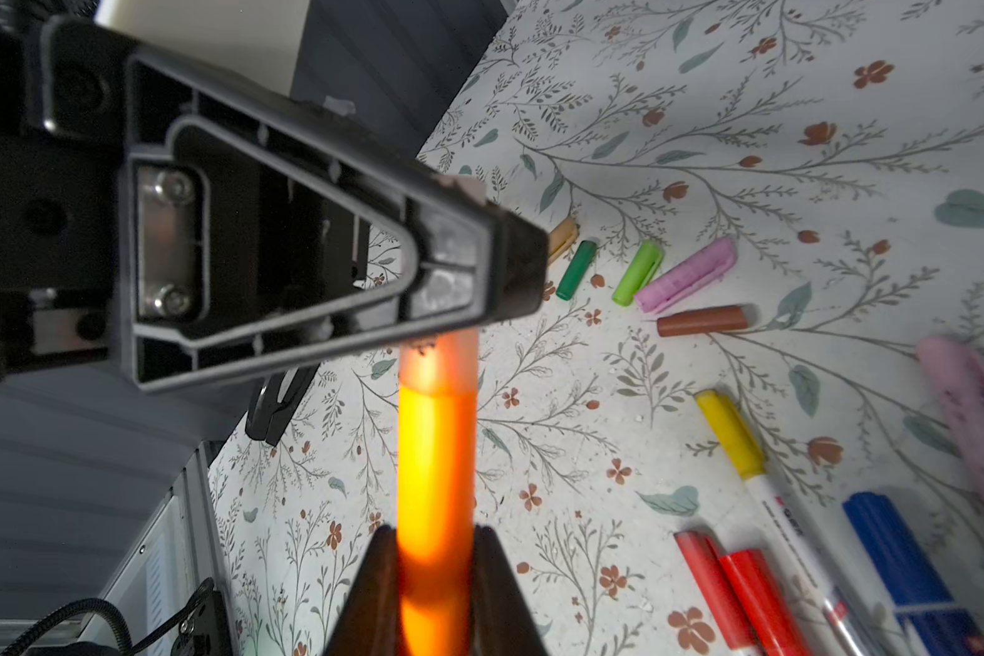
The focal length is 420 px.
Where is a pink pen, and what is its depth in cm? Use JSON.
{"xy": [711, 261], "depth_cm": 23.8}
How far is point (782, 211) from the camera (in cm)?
23.5
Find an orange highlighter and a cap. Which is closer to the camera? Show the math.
Orange highlighter: pixel (436, 470), depth ≈ 7.8 cm
Cap: pixel (912, 579), depth ≈ 14.6 cm
Depths: 7.8 < 14.6
Answer: orange highlighter
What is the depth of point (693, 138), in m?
0.291
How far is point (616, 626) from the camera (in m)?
0.203
